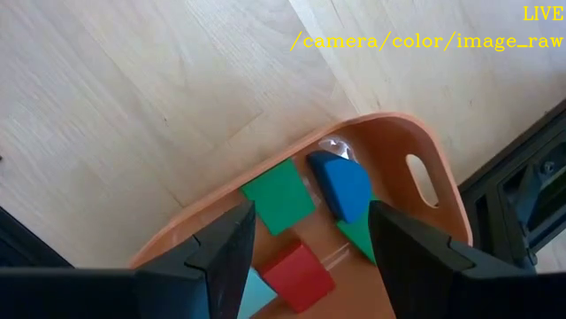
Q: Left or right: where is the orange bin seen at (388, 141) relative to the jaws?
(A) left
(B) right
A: (B) right
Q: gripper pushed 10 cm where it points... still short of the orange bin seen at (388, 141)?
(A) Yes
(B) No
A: (B) No
